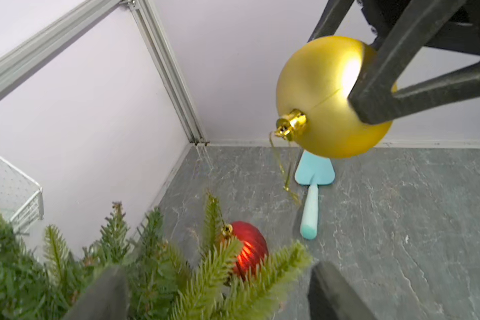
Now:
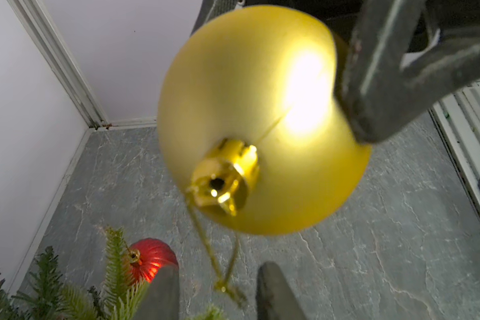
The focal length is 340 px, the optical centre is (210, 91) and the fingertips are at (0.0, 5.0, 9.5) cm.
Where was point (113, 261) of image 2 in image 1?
[209, 227]
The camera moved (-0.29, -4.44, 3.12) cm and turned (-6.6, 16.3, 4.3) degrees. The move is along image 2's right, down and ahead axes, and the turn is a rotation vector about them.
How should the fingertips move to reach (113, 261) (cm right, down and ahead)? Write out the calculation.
Match in image 1: (209, 227)
Lens distortion: small
Without the rotation = (209, 227) rotated by (6.6, -16.3, -4.3) degrees = (120, 191)
Shift in y = 191 - 261 = -70 px
Pixels from centre = 191 - 91 = 100 px
Depth = (focal length * move down - pixels from centre * move ahead) / shift = (340 * (-4.44) - 100 * 3.12) / (-70) = (-1509.6 - 312) / (-70) = -1821.6 / (-70) = 26.0 cm
Right of the camera ~ -7.4 cm
Down from the camera ~ 12.2 cm
Offset = (right, down, depth) - fingertips = (-7.4, 12.2, 26.0) - (0.0, 5.0, 9.5) = (-7.4, 7.2, 16.5) cm
Between the fingers? no
